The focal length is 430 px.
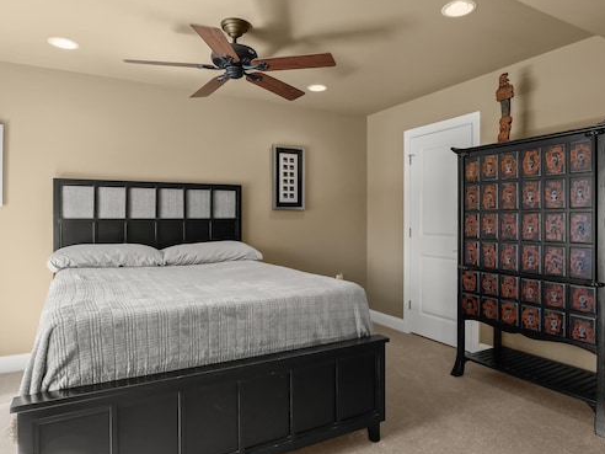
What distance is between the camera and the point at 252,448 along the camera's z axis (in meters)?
1.96

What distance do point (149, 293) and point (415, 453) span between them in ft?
5.31

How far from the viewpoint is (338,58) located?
332 cm

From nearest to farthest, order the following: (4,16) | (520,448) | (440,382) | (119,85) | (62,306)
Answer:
1. (62,306)
2. (520,448)
3. (4,16)
4. (440,382)
5. (119,85)

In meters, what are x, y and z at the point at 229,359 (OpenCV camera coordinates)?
(-0.34, 0.61, 1.96)

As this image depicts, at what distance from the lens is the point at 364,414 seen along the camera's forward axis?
90.1 inches

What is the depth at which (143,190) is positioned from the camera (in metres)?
3.92

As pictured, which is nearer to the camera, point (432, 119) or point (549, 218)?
point (549, 218)

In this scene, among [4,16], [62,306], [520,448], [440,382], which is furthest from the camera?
[440,382]

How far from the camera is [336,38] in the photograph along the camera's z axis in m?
2.95

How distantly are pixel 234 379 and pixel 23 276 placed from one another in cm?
258

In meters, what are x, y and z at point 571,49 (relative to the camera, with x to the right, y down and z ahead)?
(1.92, -1.26, 3.05)

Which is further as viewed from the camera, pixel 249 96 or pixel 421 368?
pixel 249 96

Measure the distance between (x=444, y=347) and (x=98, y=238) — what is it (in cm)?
332

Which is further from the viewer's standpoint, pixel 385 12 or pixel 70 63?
pixel 70 63

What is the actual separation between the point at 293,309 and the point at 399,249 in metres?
2.81

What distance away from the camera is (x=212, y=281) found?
267 cm

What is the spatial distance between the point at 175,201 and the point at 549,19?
10.6 feet

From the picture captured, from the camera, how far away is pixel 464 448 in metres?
2.28

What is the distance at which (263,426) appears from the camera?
200 cm

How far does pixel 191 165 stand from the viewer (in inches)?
164

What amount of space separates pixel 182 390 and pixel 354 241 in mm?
3571

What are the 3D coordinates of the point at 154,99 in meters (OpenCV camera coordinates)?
(-1.38, -1.19, 4.01)
